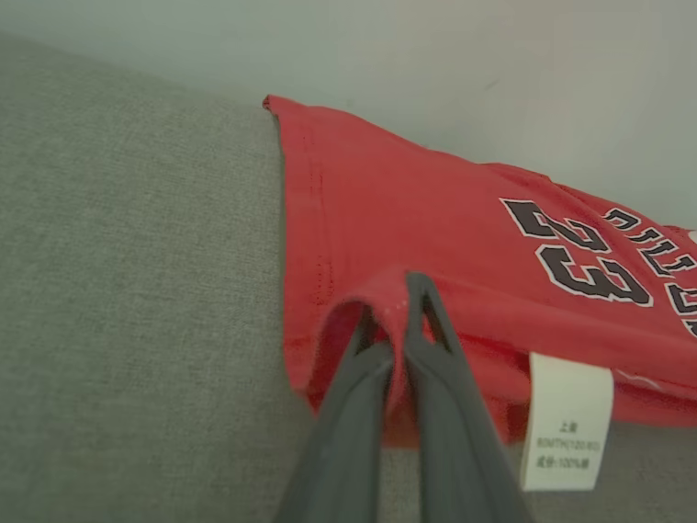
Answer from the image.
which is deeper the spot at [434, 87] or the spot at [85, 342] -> The spot at [434, 87].
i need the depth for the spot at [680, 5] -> 33.2 centimetres.
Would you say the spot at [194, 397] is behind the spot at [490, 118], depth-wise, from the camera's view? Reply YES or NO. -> NO.
